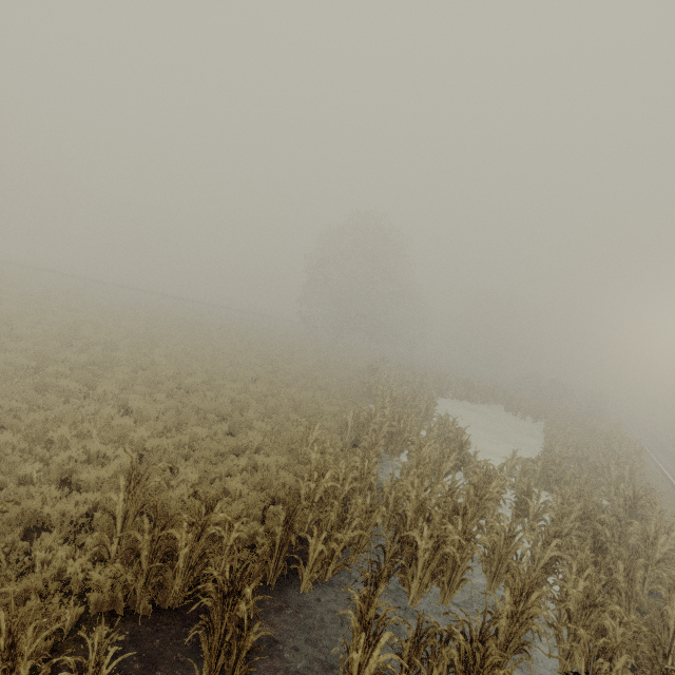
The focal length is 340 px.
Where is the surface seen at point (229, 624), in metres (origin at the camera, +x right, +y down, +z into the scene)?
(-1.36, 3.62, 4.25)

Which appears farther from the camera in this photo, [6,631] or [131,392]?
[131,392]

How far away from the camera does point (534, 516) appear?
9.85m

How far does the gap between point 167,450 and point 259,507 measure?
2.92 meters

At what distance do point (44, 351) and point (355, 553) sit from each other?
44.8ft

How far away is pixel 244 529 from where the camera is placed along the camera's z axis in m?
6.65

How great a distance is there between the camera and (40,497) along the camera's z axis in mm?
5766

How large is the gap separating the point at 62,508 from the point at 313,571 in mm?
4390

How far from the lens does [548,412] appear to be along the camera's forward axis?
32.1 metres

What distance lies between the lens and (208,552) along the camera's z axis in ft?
18.3

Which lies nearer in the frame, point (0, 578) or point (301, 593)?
point (0, 578)

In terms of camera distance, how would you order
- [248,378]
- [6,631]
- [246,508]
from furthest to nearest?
[248,378] → [246,508] → [6,631]

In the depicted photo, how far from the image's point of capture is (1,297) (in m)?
19.1

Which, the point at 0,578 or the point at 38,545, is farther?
the point at 38,545

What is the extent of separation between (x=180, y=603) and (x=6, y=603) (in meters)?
2.18

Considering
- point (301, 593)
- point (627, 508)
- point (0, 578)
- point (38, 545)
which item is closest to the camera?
point (0, 578)

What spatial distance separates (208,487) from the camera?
24.8 ft

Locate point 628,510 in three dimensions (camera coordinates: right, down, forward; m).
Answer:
(8.84, 5.28, 10.27)

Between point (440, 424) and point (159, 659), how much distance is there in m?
13.6
